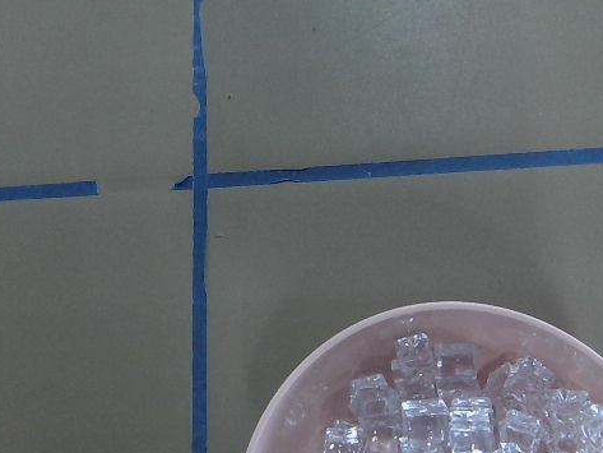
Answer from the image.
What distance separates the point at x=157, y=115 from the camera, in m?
The camera is 0.413 m from the point at x=157, y=115.

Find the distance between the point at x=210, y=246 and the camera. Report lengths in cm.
The point at x=210, y=246 sits about 39.5 cm away.

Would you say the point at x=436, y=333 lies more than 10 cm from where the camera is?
Yes.

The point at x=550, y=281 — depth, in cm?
The point at x=550, y=281 sits about 36.0 cm away.

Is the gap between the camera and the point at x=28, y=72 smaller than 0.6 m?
Yes.

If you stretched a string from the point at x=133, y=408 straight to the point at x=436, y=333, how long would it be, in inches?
8.1 in

